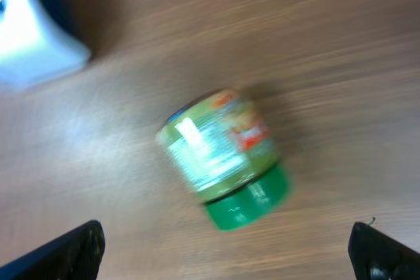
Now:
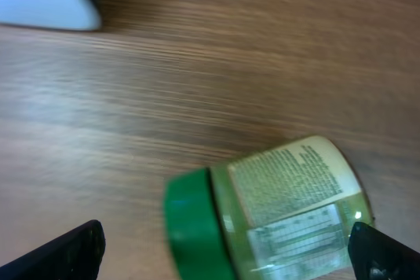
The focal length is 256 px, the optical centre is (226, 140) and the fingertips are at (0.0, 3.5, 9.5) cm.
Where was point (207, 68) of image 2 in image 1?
[172, 60]
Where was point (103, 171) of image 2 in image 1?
[133, 159]
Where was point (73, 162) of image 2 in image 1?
[112, 161]
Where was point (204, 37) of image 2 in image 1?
[162, 38]
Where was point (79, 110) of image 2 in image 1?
[102, 124]
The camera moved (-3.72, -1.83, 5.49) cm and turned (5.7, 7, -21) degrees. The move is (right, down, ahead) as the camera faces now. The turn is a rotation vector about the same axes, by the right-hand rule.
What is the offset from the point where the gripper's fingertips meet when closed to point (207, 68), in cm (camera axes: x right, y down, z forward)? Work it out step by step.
In image 1: (172, 60)
Lens distortion: small
Corrected for the turn = (172, 60) rotated by (-5.7, -7, 21) degrees = (169, 66)
Disparity in x = 169 - 207 = -38 px
Pixels from centre = 169 - 226 = -57 px
Depth = (focal length * move right - pixels from centre * move ahead) / disparity = (256 * (-3.72) - (-57) * 5.49) / (-38) = (-952.32 - (-312.93)) / (-38) = -639.39 / (-38) = 16.8 cm
Right of the camera = (x - centre x) * depth / focal length = (207 - 226) * 16.8 / 256 = -1.2 cm
Down from the camera = (y - centre y) * depth / focal length = (68 - 140) * 16.8 / 256 = -4.7 cm
Offset = (right, down, depth) - fingertips = (-1.2, -4.7, 16.8) - (0.0, 3.5, 9.5) = (-1.2, -8.2, 7.3) cm
Between the fingers? no
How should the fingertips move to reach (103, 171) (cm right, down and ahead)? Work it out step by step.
In image 1: (133, 159)
Lens distortion: small
Corrected for the turn = (133, 159) rotated by (-5.7, -7, 21) degrees = (90, 143)
Disparity in y = 143 - 171 = -28 px
Pixels from centre = 143 - 140 = 3 px
Depth = (focal length * move down - pixels from centre * move ahead) / disparity = (256 * (-1.83) - 3 * 5.49) / (-28) = (-468.48 - 16.47) / (-28) = -484.95 / (-28) = 17.3 cm
Right of the camera = (x - centre x) * depth / focal length = (103 - 226) * 17.3 / 256 = -8.3 cm
Down from the camera = (y - centre y) * depth / focal length = (171 - 140) * 17.3 / 256 = 2.1 cm
Offset = (right, down, depth) - fingertips = (-8.3, 2.1, 17.3) - (0.0, 3.5, 9.5) = (-8.3, -1.4, 7.8) cm
Between the fingers? no
